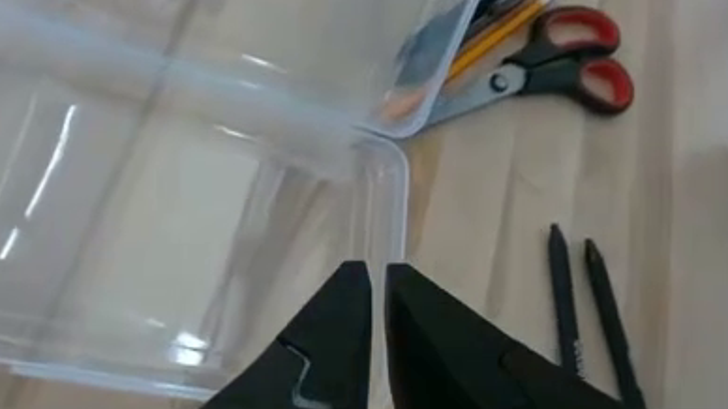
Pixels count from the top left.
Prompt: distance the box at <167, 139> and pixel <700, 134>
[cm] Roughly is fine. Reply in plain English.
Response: The segment joining the box at <167, 139> and pixel <700, 134> has a length of 36 centimetres.

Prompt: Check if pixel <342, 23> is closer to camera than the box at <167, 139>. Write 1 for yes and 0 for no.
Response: 0

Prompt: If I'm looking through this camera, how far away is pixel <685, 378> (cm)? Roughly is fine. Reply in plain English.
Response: Measured from the camera, pixel <685, 378> is 36 centimetres away.

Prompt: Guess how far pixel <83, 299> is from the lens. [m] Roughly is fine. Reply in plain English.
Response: Measured from the camera, pixel <83, 299> is 0.23 metres away.

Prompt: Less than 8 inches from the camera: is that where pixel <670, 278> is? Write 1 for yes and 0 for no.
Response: 0

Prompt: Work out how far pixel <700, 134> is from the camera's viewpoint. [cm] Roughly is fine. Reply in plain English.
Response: Pixel <700, 134> sits 43 centimetres from the camera.

